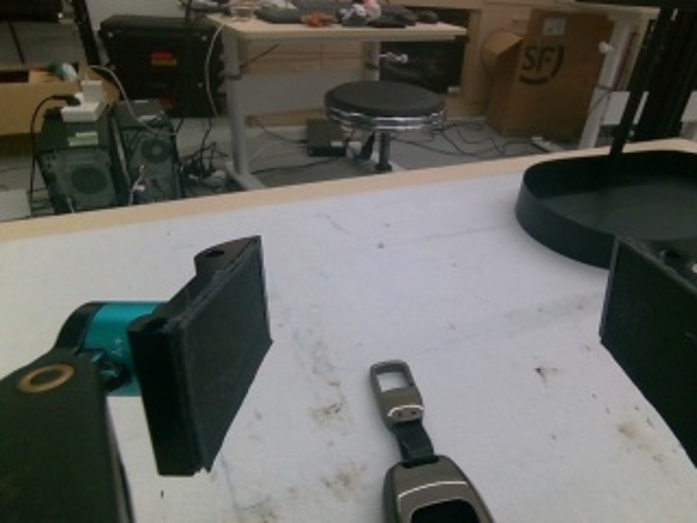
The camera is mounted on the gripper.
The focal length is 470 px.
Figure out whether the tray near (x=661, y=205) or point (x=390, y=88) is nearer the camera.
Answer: The tray near (x=661, y=205).
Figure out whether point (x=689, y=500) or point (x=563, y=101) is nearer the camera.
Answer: Point (x=689, y=500).
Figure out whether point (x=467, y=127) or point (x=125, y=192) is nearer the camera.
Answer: Point (x=125, y=192).
